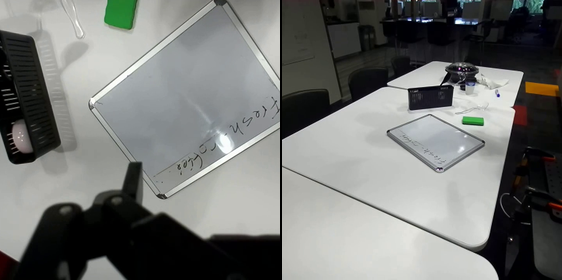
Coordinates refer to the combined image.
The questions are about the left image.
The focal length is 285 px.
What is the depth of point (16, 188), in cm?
72.4
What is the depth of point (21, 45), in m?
0.584
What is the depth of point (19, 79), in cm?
56.1
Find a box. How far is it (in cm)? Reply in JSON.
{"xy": [34, 93], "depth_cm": 60.6}
